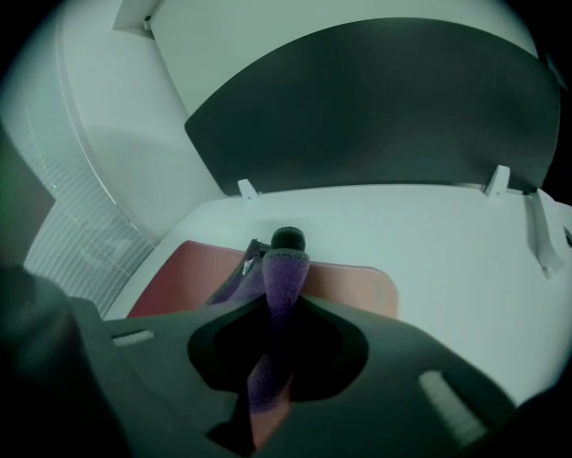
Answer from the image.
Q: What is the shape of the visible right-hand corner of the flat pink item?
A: Rounded
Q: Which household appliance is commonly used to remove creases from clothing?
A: An iron
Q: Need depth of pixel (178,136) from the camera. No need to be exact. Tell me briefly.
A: Pixel (178,136) has a depth from the camera of 43 centimeters.
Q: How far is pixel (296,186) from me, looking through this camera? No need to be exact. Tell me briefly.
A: Pixel (296,186) appears at a camera distance of 28 centimeters.
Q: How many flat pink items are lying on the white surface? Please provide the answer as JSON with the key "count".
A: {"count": 1}
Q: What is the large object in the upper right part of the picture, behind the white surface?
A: It is a large, flat, dark panel.
